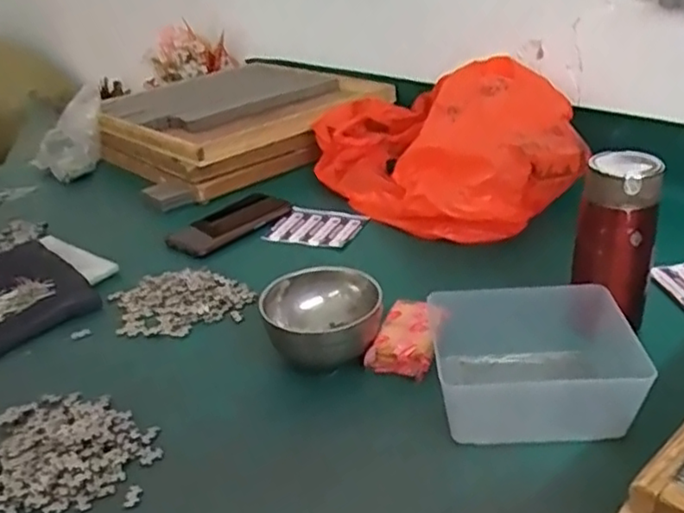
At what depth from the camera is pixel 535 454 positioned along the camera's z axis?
48.9 centimetres

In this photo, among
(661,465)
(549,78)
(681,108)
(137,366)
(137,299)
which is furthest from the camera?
(549,78)

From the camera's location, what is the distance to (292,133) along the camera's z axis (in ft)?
3.300

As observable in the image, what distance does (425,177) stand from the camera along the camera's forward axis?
76.0 centimetres

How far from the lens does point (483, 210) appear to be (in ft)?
2.401

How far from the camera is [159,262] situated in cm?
80.0

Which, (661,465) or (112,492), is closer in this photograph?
(661,465)

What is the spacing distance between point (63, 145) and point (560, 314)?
2.880 ft

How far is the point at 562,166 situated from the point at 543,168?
0.033 meters

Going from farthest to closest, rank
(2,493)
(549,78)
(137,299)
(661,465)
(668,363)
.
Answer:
(549,78)
(137,299)
(668,363)
(2,493)
(661,465)

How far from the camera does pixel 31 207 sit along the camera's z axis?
1.036 m

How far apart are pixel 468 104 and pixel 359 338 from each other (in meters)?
0.374

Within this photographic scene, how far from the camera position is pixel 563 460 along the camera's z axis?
0.482 metres

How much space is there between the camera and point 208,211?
93.5 cm

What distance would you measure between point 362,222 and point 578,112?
33.6 centimetres

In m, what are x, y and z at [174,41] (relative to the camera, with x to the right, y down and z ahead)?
(-0.367, -0.472, 1.462)

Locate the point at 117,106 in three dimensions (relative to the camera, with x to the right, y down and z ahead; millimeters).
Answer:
(-414, -276, 1224)

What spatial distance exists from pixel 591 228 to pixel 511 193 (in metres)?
0.171

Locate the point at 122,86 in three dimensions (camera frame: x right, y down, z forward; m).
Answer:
(-0.629, -0.486, 1.907)

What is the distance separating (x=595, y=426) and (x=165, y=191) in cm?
69.4

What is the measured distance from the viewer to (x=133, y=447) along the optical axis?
519 millimetres

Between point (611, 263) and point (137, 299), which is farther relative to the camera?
point (137, 299)

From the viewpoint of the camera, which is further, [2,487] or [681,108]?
[681,108]
